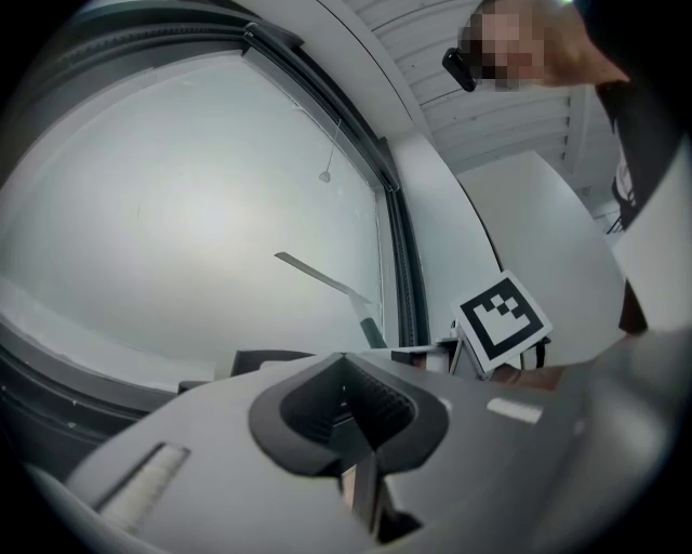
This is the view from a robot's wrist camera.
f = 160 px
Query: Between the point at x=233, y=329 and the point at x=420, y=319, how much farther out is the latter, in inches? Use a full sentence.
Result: Relative to the camera, the point at x=420, y=319 is deeper than the point at x=233, y=329 by 11.4 inches.
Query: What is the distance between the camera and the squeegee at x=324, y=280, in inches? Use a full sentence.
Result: The squeegee at x=324, y=280 sits 11.1 inches from the camera.
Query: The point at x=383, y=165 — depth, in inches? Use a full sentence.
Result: By my estimate, the point at x=383, y=165 is 23.0 inches from the camera.
